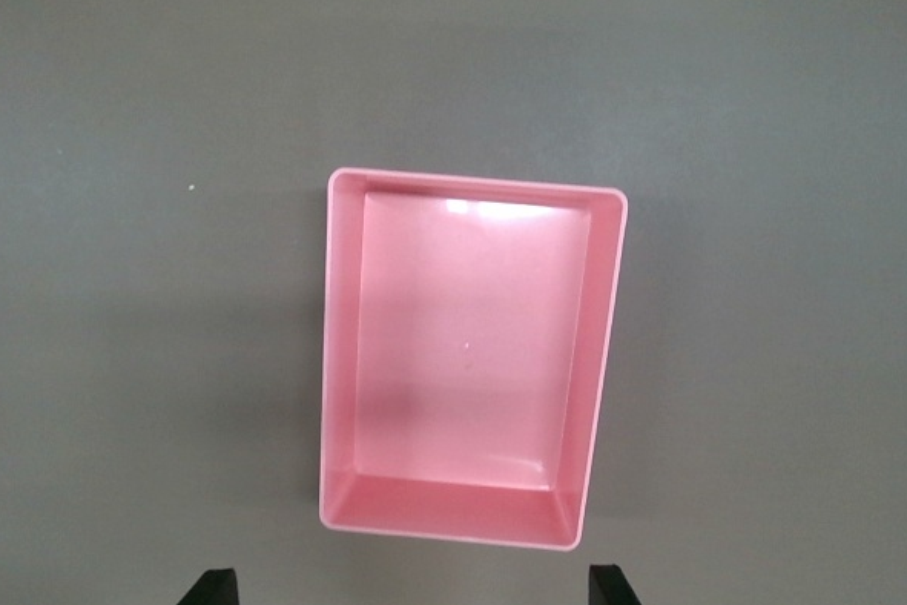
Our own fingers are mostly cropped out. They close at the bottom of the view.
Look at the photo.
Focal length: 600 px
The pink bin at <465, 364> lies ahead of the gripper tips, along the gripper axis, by 44.8 cm.
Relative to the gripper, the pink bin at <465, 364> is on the right.
